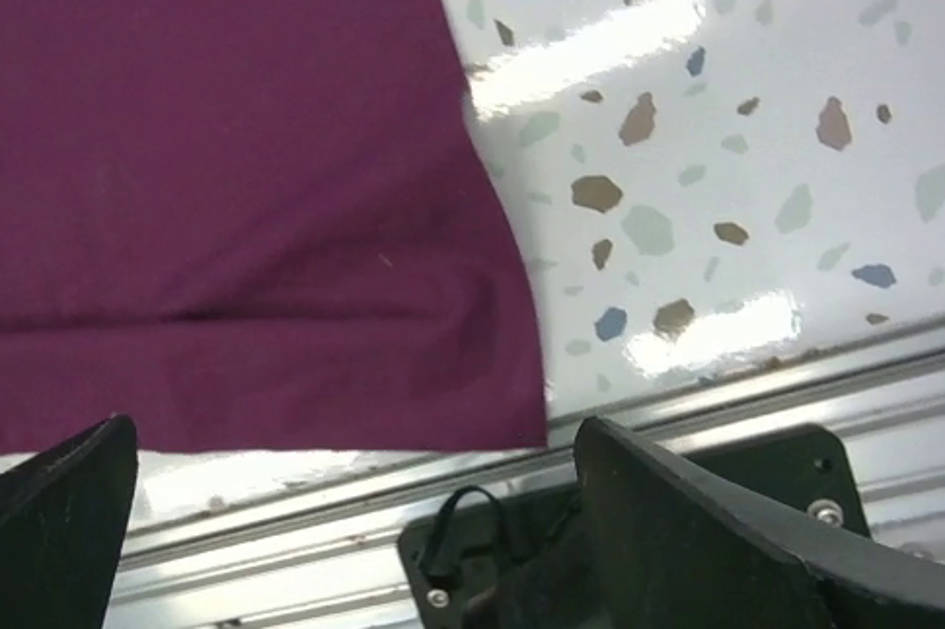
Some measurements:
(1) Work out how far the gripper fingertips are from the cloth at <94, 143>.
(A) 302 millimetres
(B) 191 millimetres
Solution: A
